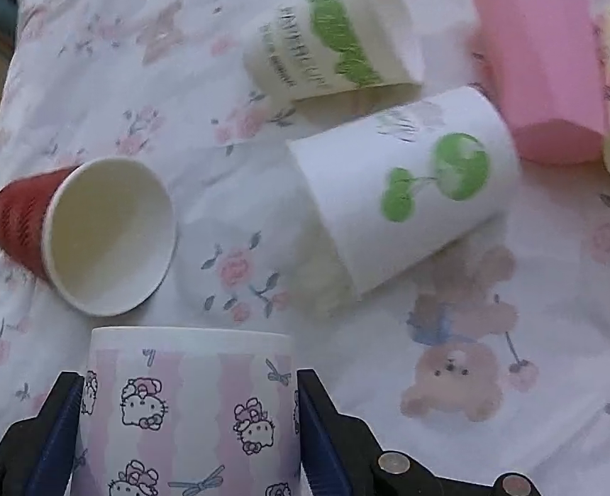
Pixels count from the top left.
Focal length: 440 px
Can you see the green-print cup? yes
